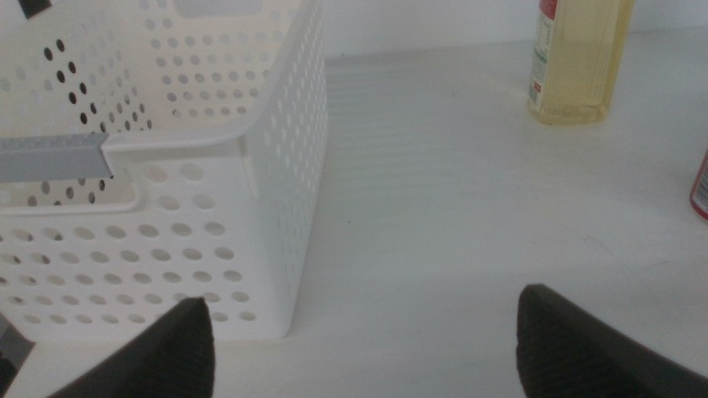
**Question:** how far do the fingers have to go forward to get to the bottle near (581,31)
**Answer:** roughly 29.9 centimetres

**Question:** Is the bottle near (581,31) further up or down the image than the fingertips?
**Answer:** up

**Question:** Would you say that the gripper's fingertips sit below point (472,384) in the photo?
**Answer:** no

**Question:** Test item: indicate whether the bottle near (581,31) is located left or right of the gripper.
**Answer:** right

